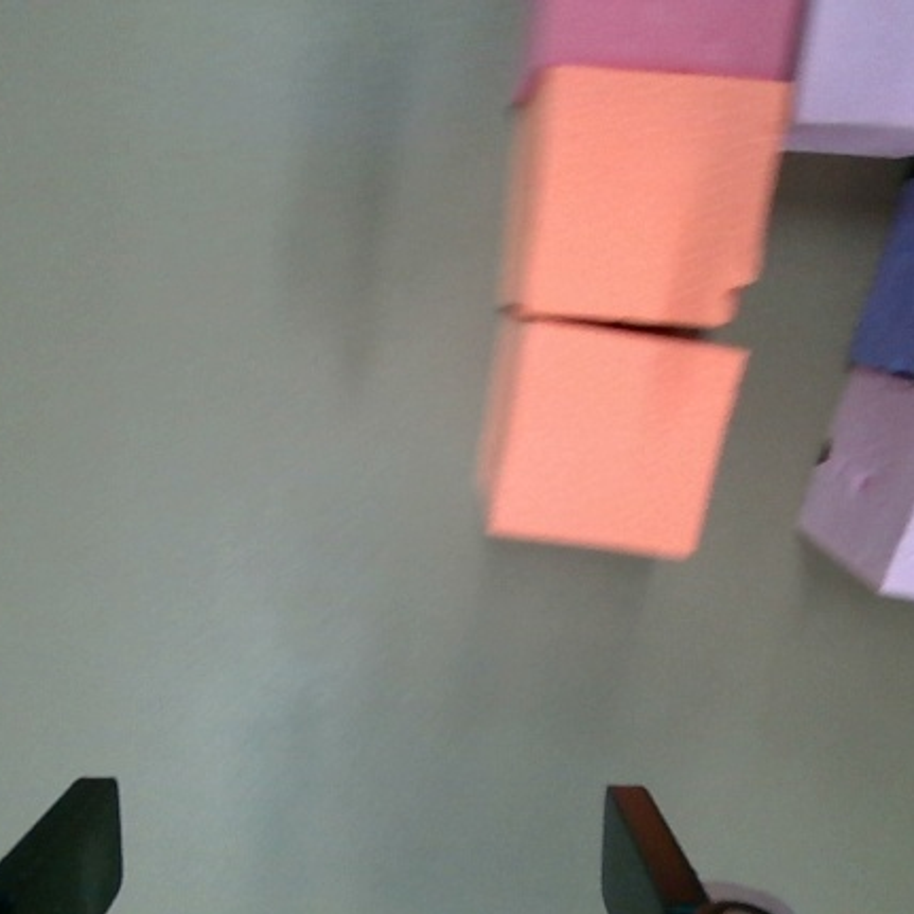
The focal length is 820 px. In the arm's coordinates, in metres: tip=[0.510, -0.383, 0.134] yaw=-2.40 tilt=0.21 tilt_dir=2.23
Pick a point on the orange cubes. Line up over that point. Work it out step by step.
Orange cubes: at (605, 433)
Going straight down, the gripper lands at: (394, 571)
Error right in the image ≈ 0.062 m
Error up in the image ≈ 0.063 m
Image right, in the arm's axes = (cos(yaw), sin(yaw)) = (cos(-2.40), sin(-2.40)) = (-0.737, -0.675)
Image up, in the arm's axes = (-sin(yaw), cos(yaw)) = (0.675, -0.737)
Move = error right × image right + error up × image up = 0.062 × (-0.737, -0.675) + 0.063 × (0.675, -0.737) = (-0.003, -0.088) m
Goal = tip + move = (0.510, -0.383) + (-0.003, -0.088) = (0.507, -0.471) m
Distance to move = √((-0.003)² + (-0.088)²) = 0.088 m
Lined up already (within 0.02 m)? 0.088 ≥ 0.02, so no
